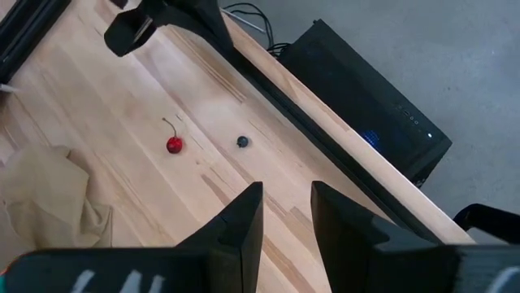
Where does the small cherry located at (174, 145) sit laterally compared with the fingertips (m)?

0.139 meters to the left

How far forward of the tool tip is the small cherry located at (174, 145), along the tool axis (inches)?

9.9 inches

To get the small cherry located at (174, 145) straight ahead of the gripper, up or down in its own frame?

down

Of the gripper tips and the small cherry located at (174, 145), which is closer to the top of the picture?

the small cherry located at (174, 145)

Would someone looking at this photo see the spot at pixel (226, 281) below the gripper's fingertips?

yes

